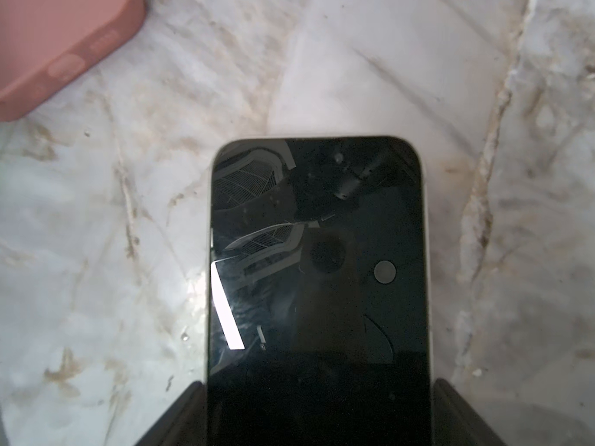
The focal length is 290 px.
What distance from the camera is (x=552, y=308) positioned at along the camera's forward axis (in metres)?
0.093

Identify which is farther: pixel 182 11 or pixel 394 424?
pixel 182 11

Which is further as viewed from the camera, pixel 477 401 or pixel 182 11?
pixel 182 11

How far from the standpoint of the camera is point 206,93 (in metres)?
0.115

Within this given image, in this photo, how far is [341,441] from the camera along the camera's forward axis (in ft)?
0.279

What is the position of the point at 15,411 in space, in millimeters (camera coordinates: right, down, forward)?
(-96, 61, 107)

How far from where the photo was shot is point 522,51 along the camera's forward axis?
4.13 inches

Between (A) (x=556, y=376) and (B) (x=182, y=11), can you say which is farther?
(B) (x=182, y=11)

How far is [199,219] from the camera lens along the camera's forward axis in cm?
10.9

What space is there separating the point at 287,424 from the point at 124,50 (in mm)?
139

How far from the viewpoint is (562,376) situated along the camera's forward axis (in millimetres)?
90

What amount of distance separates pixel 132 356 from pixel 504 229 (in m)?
0.137

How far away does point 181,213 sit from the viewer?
0.360 ft

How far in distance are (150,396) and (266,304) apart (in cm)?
5.3

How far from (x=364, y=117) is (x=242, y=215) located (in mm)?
56

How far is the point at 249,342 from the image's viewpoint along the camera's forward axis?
0.298 feet

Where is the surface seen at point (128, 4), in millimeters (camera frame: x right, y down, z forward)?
(-61, -75, 113)
